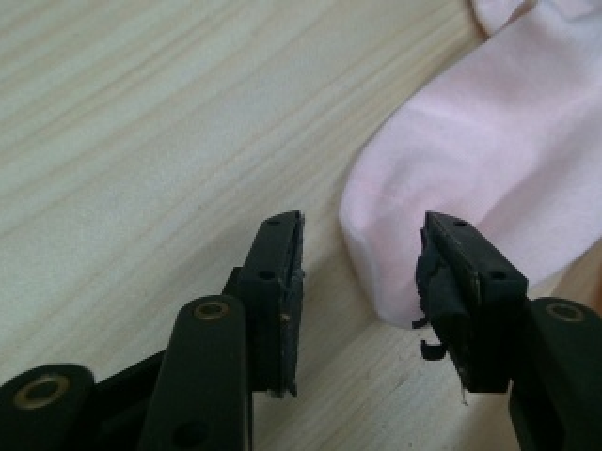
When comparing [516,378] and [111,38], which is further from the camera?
[111,38]

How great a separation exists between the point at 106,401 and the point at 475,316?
0.061 m

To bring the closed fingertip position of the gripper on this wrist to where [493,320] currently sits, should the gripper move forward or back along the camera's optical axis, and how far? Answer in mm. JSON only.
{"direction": "back", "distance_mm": 44}

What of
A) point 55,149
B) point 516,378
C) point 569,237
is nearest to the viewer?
point 516,378

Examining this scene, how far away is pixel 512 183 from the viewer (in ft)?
0.371

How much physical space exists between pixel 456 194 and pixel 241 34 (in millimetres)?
88

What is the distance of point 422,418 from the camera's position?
11.6 centimetres

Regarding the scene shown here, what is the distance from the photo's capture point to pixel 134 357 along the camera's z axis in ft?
0.375

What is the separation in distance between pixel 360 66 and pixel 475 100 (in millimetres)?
42

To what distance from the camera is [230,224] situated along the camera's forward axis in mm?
124

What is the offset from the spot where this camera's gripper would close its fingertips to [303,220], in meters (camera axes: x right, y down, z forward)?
(-0.016, -0.009, 0.008)

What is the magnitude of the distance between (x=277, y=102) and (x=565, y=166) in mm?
89

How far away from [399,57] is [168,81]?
7.8cm

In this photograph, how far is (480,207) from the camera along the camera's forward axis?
0.110 meters

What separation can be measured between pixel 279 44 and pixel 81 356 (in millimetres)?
113

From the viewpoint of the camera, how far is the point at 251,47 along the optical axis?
0.451 feet

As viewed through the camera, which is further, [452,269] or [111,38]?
[111,38]

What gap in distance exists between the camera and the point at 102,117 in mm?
128

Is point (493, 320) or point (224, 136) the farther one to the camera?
point (224, 136)

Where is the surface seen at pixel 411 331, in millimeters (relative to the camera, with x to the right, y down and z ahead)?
(32, 31, 116)

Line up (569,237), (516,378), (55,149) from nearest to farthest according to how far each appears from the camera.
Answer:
(516,378), (569,237), (55,149)

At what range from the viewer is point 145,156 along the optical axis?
0.127 metres

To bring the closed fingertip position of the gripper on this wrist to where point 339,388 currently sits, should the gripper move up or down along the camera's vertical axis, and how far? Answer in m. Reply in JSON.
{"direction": "down", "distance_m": 0.039}

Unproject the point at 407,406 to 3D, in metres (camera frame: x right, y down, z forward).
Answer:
(0.031, 0.053, 0.117)

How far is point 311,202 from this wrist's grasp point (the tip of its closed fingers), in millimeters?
25

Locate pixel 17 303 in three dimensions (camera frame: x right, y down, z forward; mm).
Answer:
(-76, 21, 115)

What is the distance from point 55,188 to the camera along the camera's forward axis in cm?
12.2
